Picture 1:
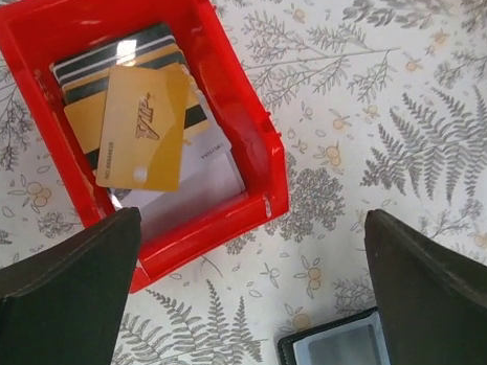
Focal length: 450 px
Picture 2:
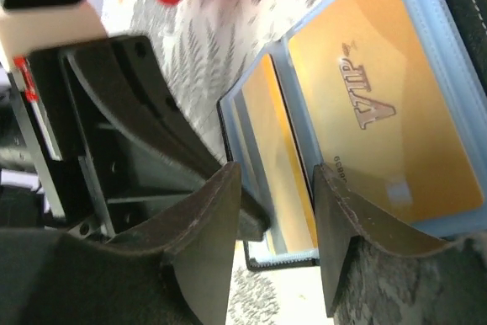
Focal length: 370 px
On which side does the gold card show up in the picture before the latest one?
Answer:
left
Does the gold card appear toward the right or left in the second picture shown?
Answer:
right
